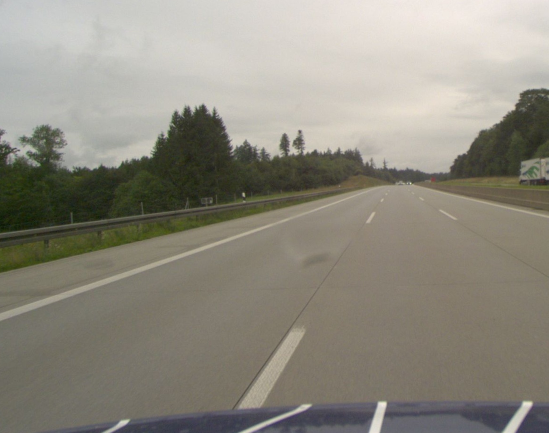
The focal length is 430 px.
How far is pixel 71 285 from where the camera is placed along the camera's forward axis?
9151mm

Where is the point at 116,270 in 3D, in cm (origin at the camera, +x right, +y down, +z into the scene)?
(-315, 112, 1041)

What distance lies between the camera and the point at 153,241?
50.5 feet

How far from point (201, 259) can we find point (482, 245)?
22.2 feet

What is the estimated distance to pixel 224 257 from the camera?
1109 cm

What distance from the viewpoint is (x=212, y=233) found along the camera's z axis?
16817mm

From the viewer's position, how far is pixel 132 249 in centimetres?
1374

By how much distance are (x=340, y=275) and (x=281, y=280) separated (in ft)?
3.43

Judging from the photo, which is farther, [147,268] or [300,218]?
[300,218]

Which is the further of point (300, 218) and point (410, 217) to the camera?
point (300, 218)

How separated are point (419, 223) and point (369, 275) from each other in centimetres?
874

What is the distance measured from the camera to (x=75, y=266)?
37.6 feet

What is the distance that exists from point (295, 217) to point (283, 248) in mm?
10666

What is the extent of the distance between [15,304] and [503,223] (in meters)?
13.6

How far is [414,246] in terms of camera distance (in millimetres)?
10460

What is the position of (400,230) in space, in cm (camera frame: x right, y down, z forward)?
(427, 50, 1398)

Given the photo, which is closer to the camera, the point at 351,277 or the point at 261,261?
the point at 351,277

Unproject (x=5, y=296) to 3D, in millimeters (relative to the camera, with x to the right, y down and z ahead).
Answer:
(-4253, 1290, 8664)

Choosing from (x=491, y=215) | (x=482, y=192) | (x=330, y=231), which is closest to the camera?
(x=330, y=231)

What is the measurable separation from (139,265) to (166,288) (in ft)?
9.53

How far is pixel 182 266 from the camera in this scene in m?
10.4

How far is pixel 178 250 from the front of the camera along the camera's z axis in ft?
41.8

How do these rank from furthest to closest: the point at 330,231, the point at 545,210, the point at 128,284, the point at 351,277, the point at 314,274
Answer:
the point at 545,210 → the point at 330,231 → the point at 128,284 → the point at 314,274 → the point at 351,277
